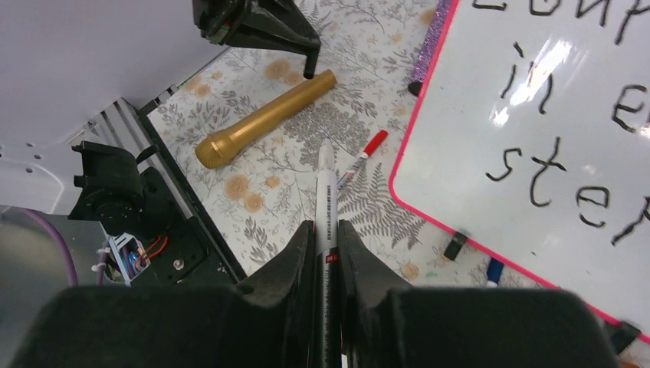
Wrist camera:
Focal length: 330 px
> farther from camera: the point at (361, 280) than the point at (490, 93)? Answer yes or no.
No.
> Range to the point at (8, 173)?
30.2 cm.
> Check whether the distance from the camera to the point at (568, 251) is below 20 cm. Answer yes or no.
No.
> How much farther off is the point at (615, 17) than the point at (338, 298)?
12.6 cm.
